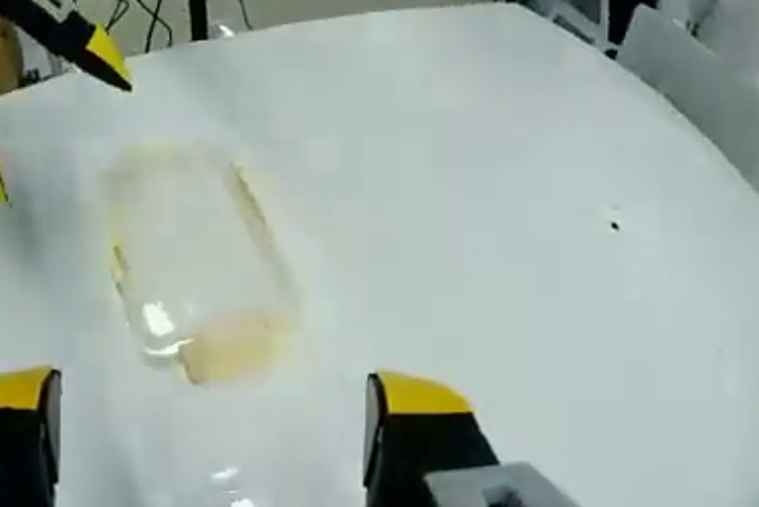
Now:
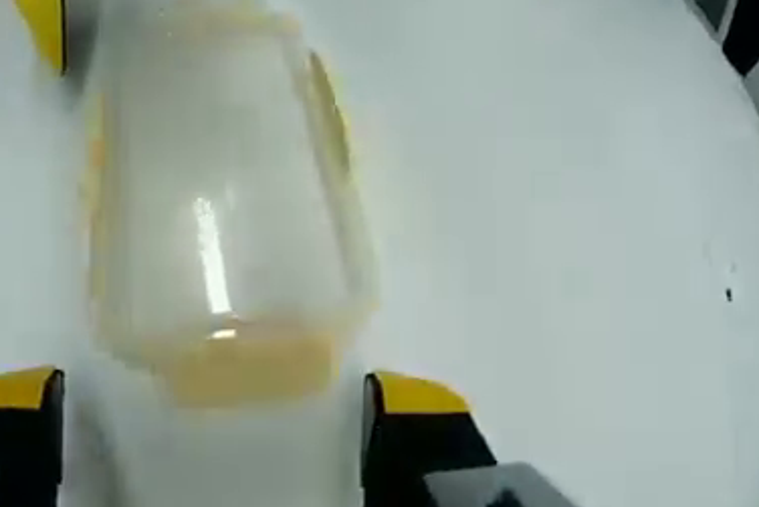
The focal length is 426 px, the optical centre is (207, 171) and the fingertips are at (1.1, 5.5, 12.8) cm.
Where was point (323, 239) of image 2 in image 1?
[265, 279]
